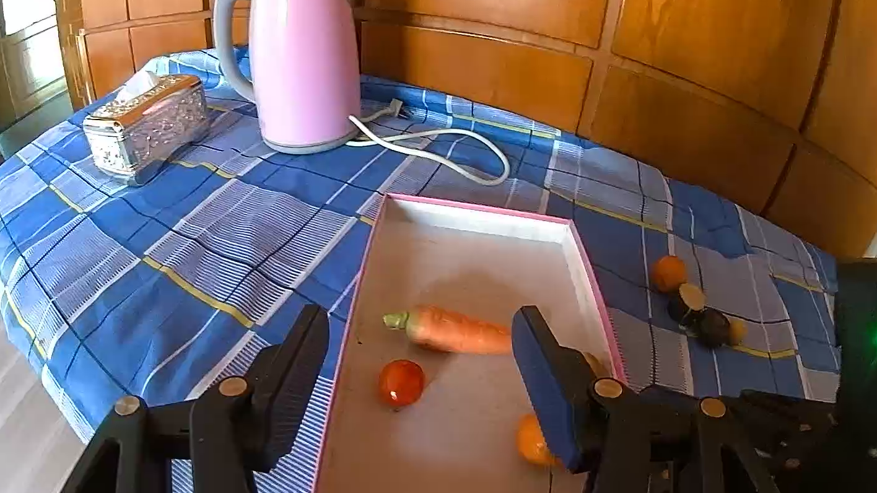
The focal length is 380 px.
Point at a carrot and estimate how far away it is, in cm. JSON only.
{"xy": [430, 326], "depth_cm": 24.3}
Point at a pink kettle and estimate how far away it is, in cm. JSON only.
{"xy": [303, 91], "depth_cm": 43.4}
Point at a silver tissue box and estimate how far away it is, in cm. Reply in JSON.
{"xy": [130, 135], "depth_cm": 37.2}
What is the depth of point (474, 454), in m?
0.198
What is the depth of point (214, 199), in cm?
38.9
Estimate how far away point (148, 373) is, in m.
0.205
